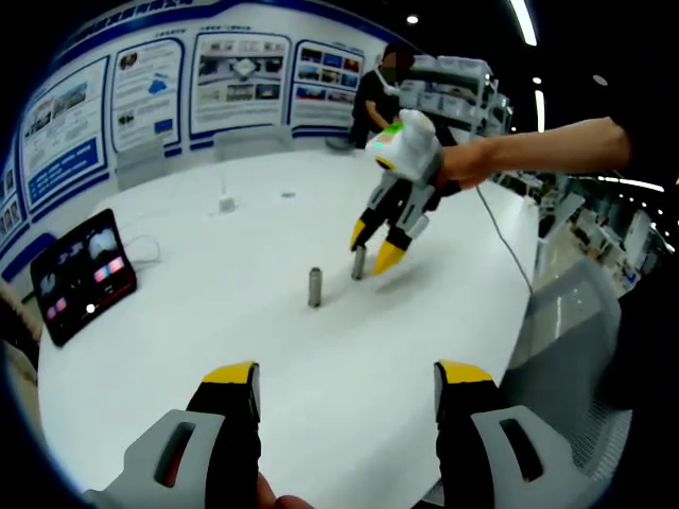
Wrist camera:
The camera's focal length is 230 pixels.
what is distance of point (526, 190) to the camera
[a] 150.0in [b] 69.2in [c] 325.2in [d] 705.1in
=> a
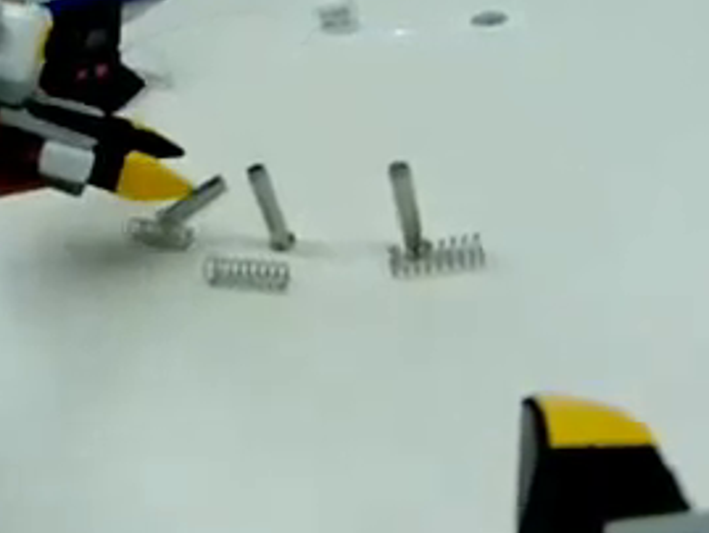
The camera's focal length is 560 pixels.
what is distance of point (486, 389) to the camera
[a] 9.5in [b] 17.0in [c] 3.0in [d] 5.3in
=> a
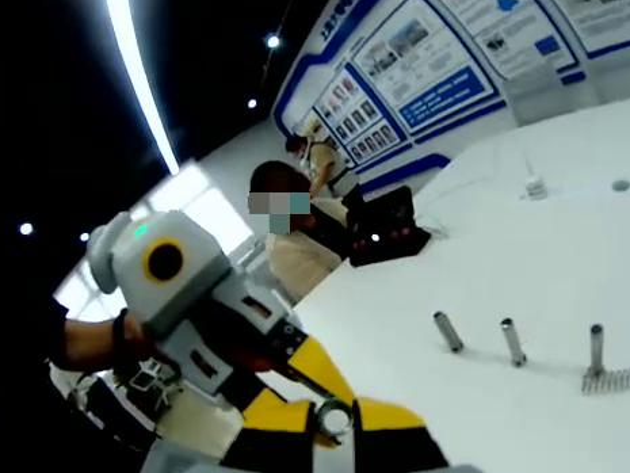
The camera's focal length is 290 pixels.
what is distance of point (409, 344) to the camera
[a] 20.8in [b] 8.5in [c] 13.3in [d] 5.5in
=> c
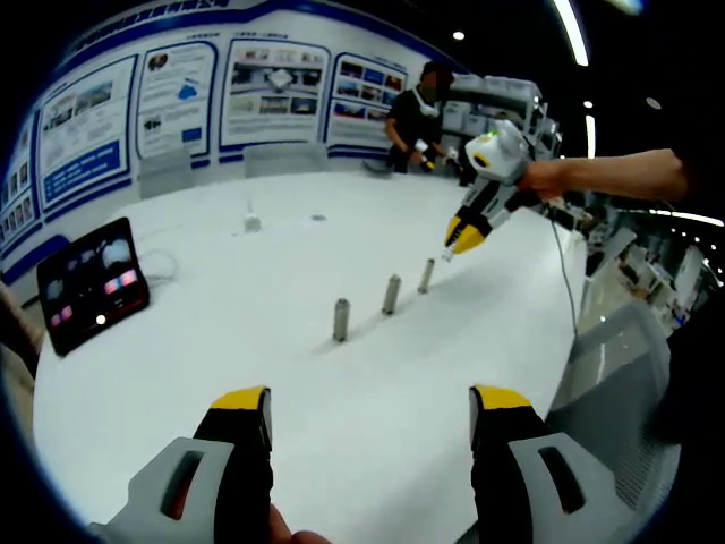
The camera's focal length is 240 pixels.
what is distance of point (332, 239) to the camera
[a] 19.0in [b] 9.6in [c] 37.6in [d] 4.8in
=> a
